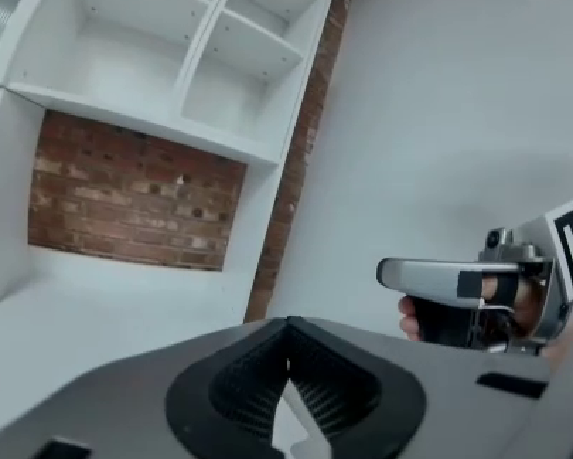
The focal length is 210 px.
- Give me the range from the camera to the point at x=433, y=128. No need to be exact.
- Its depth is about 55 cm.
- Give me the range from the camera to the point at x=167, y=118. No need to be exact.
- Its depth is about 38 cm.
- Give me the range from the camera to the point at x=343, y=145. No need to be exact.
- Its depth is about 83 cm.
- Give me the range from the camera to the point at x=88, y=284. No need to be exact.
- Its depth is about 54 cm.
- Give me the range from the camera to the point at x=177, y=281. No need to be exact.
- Its depth is about 72 cm.
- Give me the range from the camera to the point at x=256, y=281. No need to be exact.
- Its depth is about 101 cm.
